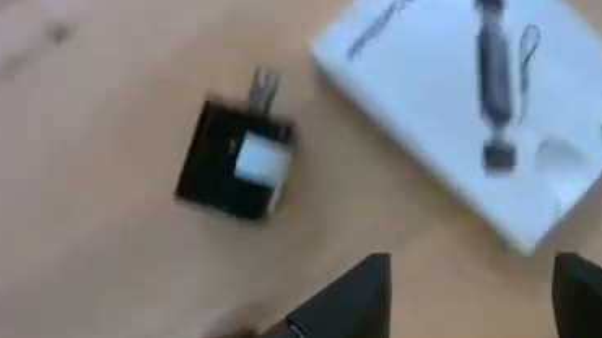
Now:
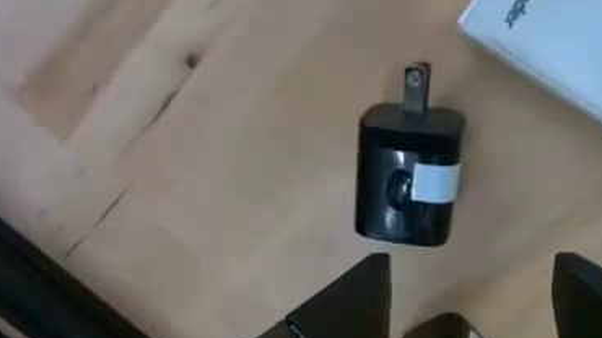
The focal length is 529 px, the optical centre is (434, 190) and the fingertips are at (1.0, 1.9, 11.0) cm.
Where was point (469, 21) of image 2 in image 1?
[318, 48]
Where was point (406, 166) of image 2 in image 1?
[239, 140]
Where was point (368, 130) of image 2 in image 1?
[213, 105]
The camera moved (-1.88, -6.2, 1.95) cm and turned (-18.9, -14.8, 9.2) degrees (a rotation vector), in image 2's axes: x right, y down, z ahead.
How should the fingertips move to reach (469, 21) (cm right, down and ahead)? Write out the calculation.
In image 1: (318, 48)
Lens distortion: small
With the camera's turn undone = (318, 48) rotated by (18.9, 14.8, -9.2) degrees = (411, -144)
Shift in y = -144 - 21 = -165 px
Pixels from centre = -144 - 190 = -334 px
Depth = (focal length * move down - pixels from centre * move ahead) / shift = (529 * (-6.2) - (-334) * 1.95) / (-165) = (-3279.8 - (-651.3)) / (-165) = -2628.5 / (-165) = 15.9 cm
Right of the camera = (x - centre x) * depth / focal length = (469 - 434) * 15.9 / 529 = 1.1 cm
Down from the camera = (y - centre y) * depth / focal length = (21 - 190) * 15.9 / 529 = -5.1 cm
From the fingertips = (right, down, depth) - fingertips = (1.1, -5.1, 15.9) - (1.0, 1.9, 11.0) = (0.1, -7.0, 4.9) cm
Is that point where the fingertips would close? no
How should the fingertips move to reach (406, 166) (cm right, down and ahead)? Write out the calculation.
In image 1: (239, 140)
Lens distortion: small
With the camera's turn undone = (239, 140) rotated by (18.9, 14.8, -9.2) degrees = (355, -17)
Shift in y = -17 - 166 = -183 px
Pixels from centre = -17 - 190 = -207 px
Depth = (focal length * move down - pixels from centre * move ahead) / shift = (529 * (-6.2) - (-207) * 1.95) / (-183) = (-3279.8 - (-403.65)) / (-183) = -2876.15 / (-183) = 15.7 cm
Right of the camera = (x - centre x) * depth / focal length = (406 - 434) * 15.7 / 529 = -0.8 cm
Down from the camera = (y - centre y) * depth / focal length = (166 - 190) * 15.7 / 529 = -0.7 cm
From the fingertips = (right, down, depth) - fingertips = (-0.8, -0.7, 15.7) - (1.0, 1.9, 11.0) = (-1.8, -2.6, 4.7) cm
Is that point where the fingertips would close? no
